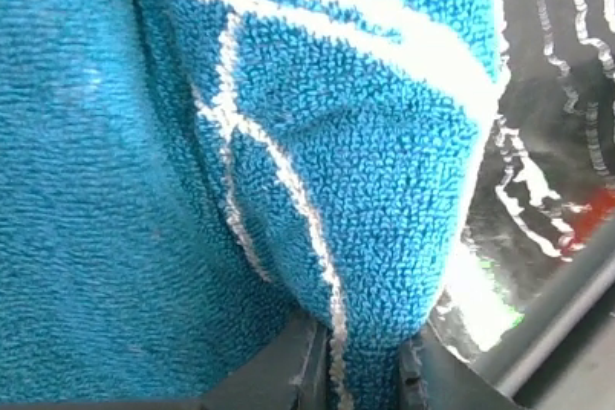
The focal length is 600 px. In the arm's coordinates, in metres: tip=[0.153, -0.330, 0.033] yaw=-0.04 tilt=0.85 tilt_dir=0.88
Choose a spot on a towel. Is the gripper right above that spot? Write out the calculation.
Towel: at (190, 94)
Going straight down, the gripper lands at: (317, 288)
Gap right in the image ≈ -0.043 m
Gap up in the image ≈ 0.053 m
Image right, in the arm's axes = (cos(yaw), sin(yaw)) = (cos(-0.04), sin(-0.04)) = (0.999, -0.040)
Image up, in the arm's axes = (-sin(yaw), cos(yaw)) = (0.040, 0.999)
Move = gap right × image right + gap up × image up = -0.043 × (0.999, -0.040) + 0.053 × (0.040, 0.999) = (-0.041, 0.055) m
New position = tip + move = (0.153, -0.330) + (-0.041, 0.055) = (0.112, -0.275) m
Distance to move = √((-0.041)² + 0.055²) = 0.069 m
Lined up (within 0.02 m)? 0.069 ≥ 0.02, so no
